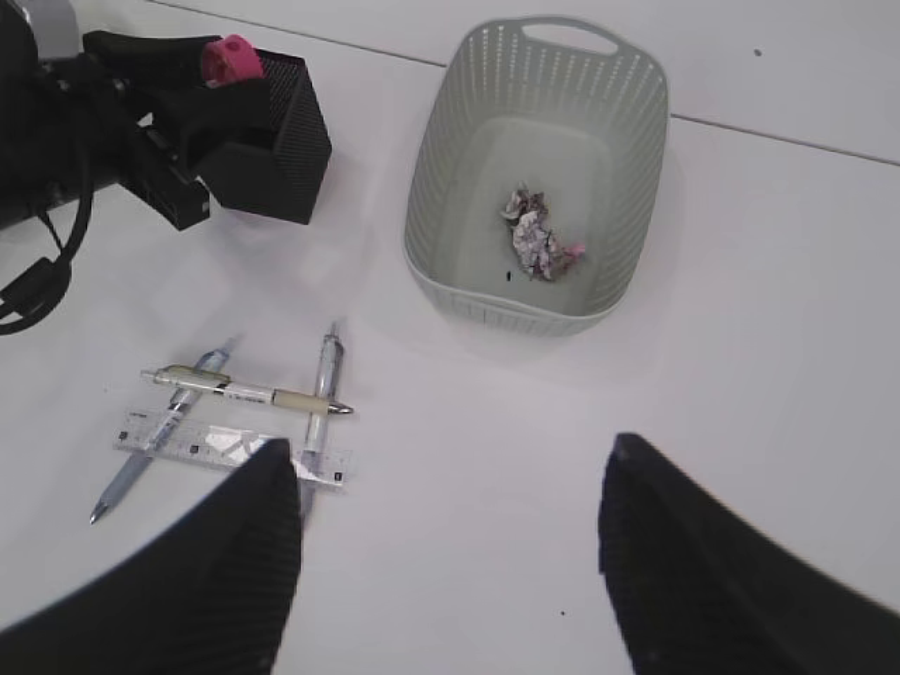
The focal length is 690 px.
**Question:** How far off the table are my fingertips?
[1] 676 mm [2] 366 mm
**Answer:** 2

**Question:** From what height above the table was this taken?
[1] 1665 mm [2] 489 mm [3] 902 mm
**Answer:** 2

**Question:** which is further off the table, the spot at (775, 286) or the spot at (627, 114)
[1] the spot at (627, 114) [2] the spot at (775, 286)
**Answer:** 1

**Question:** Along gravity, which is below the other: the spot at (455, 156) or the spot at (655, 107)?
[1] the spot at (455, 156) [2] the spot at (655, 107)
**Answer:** 1

